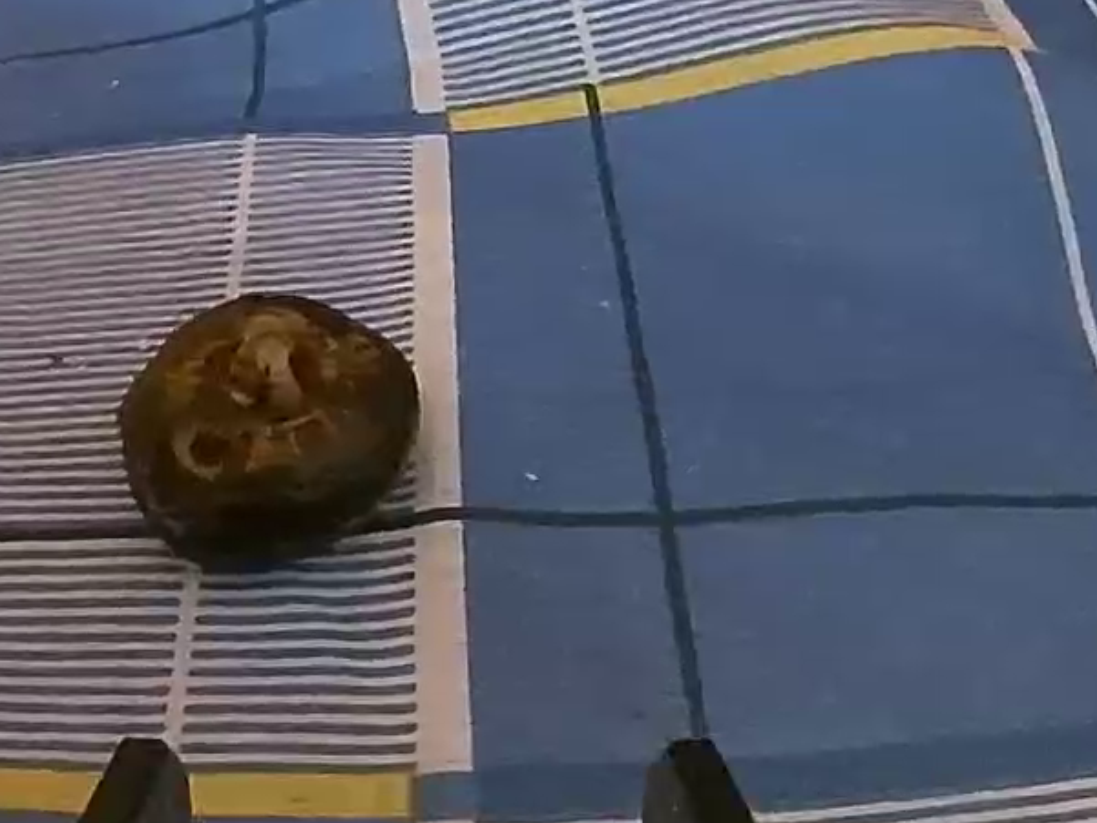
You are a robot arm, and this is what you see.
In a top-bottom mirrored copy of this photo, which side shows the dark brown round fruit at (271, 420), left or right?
left
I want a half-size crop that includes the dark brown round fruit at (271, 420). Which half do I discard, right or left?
right
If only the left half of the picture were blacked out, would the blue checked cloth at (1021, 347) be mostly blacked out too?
no
